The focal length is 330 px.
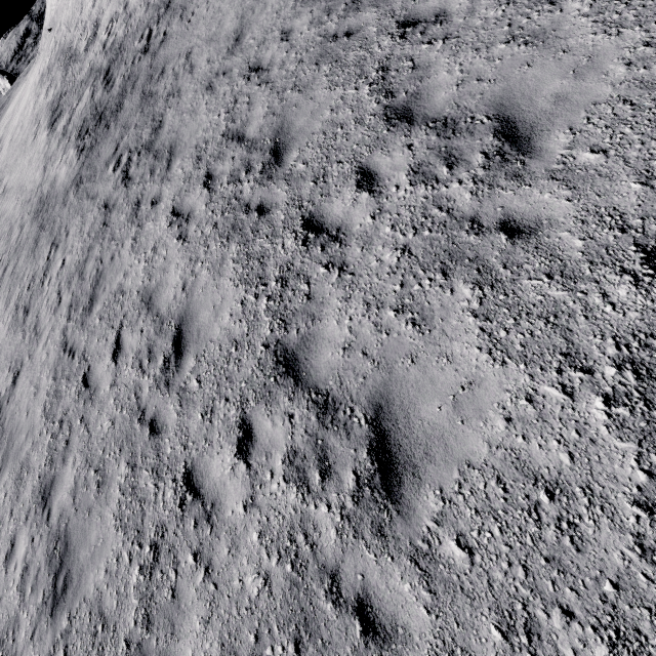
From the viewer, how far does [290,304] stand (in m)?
4.78

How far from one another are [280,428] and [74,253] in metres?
9.62

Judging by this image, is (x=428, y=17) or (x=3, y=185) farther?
(x=3, y=185)

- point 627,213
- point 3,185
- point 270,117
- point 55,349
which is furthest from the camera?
point 3,185

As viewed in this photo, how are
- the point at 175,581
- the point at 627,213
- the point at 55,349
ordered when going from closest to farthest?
the point at 627,213 < the point at 175,581 < the point at 55,349

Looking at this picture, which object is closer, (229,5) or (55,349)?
(55,349)

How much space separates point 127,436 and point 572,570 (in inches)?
240

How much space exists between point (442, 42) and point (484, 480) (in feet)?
20.5

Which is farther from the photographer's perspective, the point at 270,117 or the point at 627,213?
the point at 270,117

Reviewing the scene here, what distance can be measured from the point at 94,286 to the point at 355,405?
792 cm

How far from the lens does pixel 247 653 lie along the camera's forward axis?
11.1 feet

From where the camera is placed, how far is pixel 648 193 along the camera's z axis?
3.08 metres

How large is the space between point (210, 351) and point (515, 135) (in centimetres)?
512

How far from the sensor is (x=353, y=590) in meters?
3.12

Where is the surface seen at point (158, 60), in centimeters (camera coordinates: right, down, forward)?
(-631, -993, 1220)

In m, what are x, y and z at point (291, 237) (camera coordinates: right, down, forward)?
(-0.59, -1.46, 5.27)

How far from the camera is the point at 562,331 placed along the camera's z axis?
3.02 metres

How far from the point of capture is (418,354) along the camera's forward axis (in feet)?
11.8

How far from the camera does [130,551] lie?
183 inches

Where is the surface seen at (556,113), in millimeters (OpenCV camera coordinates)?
(2645, -2491, 3805)

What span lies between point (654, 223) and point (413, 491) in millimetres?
3304

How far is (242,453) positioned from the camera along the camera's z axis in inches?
169

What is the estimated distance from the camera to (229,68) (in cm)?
885
